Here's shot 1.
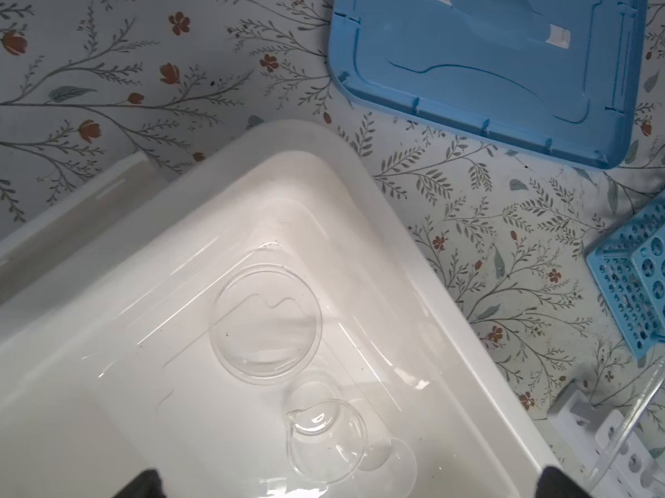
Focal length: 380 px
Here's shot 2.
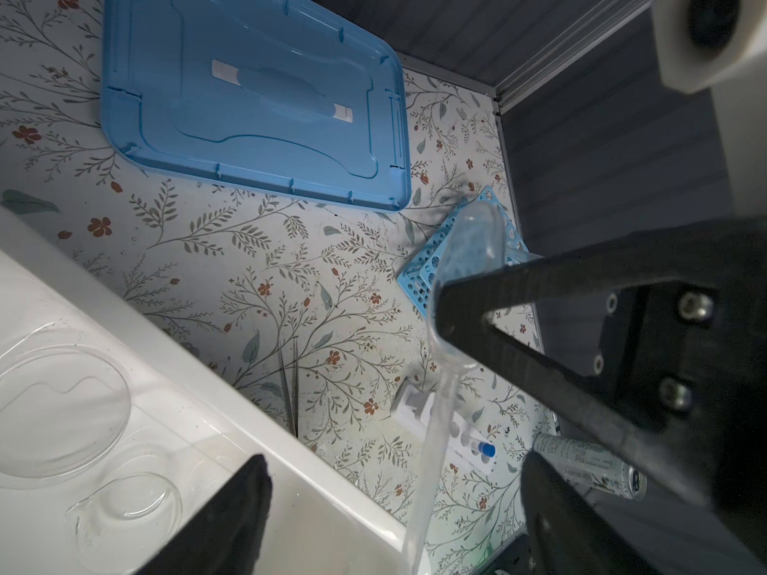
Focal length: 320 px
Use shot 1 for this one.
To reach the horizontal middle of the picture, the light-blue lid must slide left.
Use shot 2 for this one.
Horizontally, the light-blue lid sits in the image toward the left.
